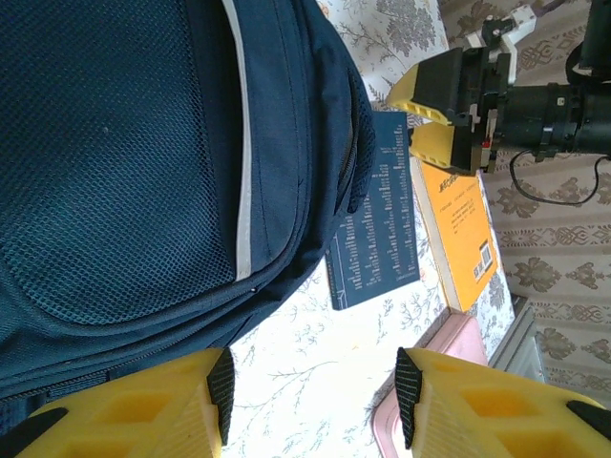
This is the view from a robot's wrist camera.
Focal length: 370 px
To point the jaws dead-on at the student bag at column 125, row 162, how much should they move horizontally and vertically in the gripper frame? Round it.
Left 8 centimetres / up 3 centimetres
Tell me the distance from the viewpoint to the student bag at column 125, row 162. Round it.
About 16 centimetres
